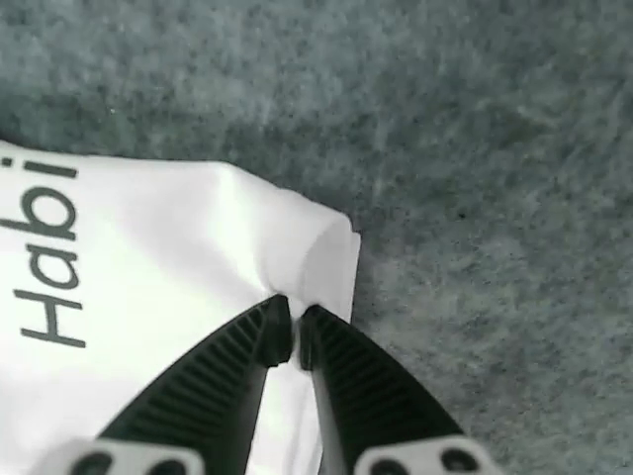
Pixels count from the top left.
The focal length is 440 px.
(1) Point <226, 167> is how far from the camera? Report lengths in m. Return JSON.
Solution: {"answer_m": 0.120}
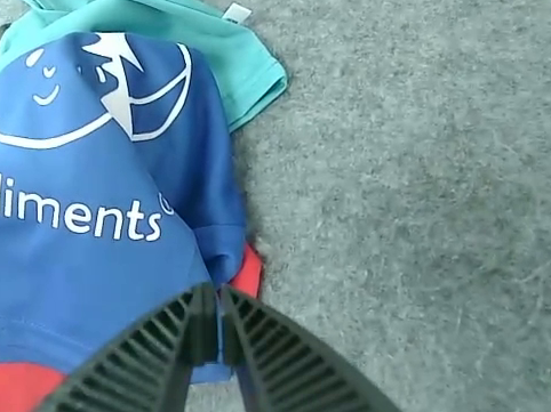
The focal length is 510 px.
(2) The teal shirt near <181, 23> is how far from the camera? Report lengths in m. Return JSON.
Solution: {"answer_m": 0.326}
